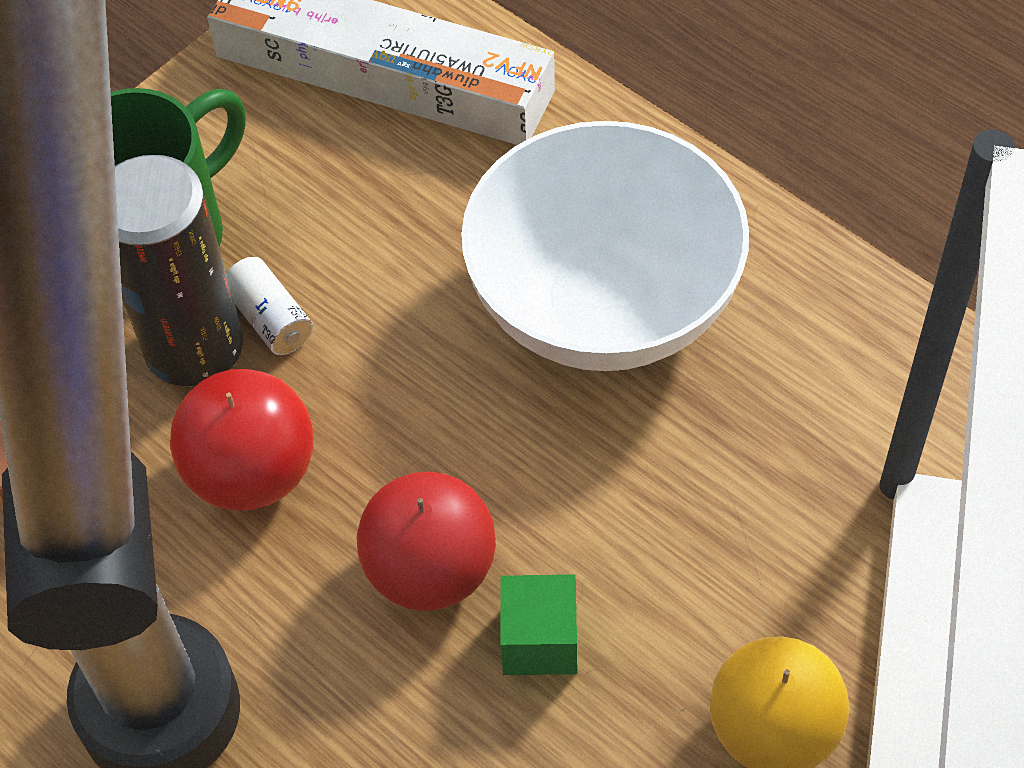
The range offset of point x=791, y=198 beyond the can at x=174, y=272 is 0.14 metres.
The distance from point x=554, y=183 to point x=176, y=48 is 1.41 metres.
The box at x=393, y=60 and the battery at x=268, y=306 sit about 0.17 metres from each other.
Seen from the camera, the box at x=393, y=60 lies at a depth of 1.06 metres.
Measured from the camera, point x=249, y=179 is 1.06 metres away.
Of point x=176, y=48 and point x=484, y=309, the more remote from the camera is point x=176, y=48.
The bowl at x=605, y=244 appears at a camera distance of 1.02 metres.
